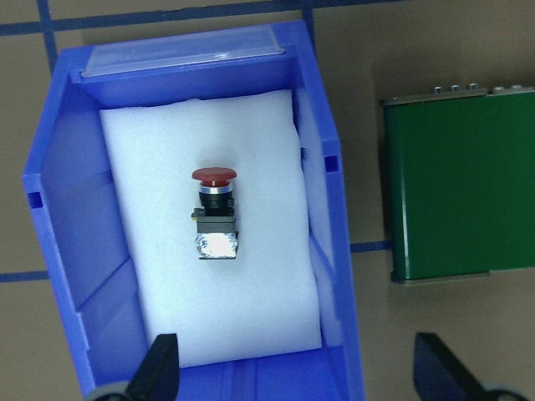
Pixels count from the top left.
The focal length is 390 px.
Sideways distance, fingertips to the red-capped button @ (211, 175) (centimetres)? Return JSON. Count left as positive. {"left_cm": 6}
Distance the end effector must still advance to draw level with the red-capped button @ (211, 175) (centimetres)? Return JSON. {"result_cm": 17}
